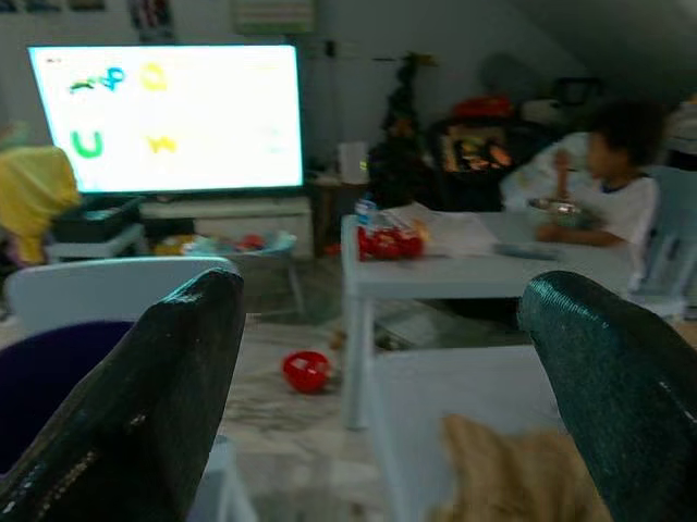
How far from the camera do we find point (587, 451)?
0.080 meters

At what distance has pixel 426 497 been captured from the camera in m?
0.210

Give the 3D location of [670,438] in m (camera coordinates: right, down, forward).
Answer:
(0.045, 0.026, 0.061)

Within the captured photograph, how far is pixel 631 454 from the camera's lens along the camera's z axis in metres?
0.068

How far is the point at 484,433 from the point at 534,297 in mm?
155

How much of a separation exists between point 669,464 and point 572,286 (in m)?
0.035

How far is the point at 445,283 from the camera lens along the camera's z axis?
100.9 centimetres

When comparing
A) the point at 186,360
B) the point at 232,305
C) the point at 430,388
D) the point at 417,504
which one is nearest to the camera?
the point at 186,360

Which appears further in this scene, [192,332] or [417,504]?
[417,504]

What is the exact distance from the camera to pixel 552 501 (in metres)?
0.188

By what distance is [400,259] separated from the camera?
3.638 ft

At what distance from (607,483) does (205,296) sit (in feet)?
0.252

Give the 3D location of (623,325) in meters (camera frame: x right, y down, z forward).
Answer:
(0.045, 0.012, 0.071)

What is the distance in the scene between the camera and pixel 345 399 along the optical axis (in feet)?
3.793

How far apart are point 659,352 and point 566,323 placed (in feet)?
0.064

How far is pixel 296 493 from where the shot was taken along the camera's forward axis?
101.1 cm

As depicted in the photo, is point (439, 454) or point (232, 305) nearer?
point (232, 305)

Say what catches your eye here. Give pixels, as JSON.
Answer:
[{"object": "bright screen", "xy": [175, 113]}, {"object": "seated person", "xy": [616, 173]}]
